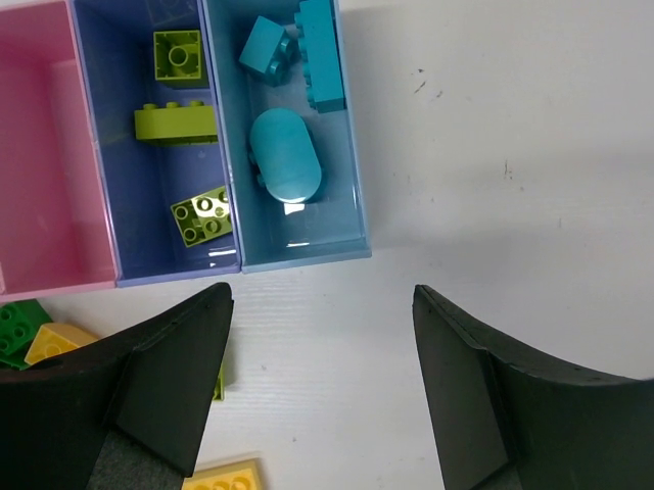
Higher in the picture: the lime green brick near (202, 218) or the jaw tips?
The lime green brick near (202, 218) is higher in the picture.
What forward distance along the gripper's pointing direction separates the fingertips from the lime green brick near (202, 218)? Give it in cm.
I'd say 10.8 centimetres.
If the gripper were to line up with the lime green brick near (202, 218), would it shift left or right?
Left!
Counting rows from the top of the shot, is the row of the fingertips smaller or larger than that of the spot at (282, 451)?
The row number is smaller for the fingertips.
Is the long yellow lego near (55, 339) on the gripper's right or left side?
left
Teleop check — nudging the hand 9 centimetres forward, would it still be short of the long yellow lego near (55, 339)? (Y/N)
N
